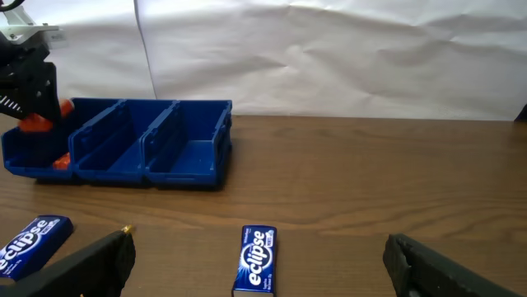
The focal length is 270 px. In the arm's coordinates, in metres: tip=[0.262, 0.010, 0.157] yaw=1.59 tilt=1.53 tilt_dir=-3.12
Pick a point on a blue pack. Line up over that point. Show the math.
Blue pack: pixel (255, 284)
Where the gripper would land: below the image
Gap right in the image: about -0.008 m
Gap up in the image: about 0.070 m
Image right, in the arm's axes = (cos(yaw), sin(yaw)) = (cos(1.59), sin(1.59)) = (-0.019, 1.000)
Image up, in the arm's axes = (-sin(yaw), cos(yaw)) = (-1.000, -0.019)
Move = gap right * image right + gap up * image up = -0.008 * (-0.019, 1.000) + 0.070 * (-1.000, -0.019) = (-0.070, -0.009) m
New position = tip + move = (0.262, 0.010) + (-0.070, -0.009) = (0.192, 0.001) m
Length of the move = sqrt((-0.070)^2 + (-0.009)^2) = 0.071 m
Lined up to begin with (within 0.02 m)? 0.071 >= 0.02, so no
